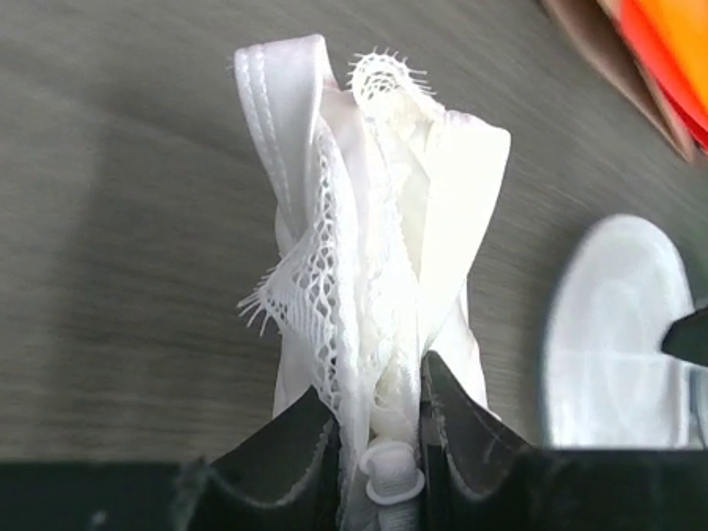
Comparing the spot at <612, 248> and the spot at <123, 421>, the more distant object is the spot at <612, 248>.
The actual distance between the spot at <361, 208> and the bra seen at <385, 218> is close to 0.005 m.
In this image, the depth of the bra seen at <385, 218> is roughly 0.116 m.
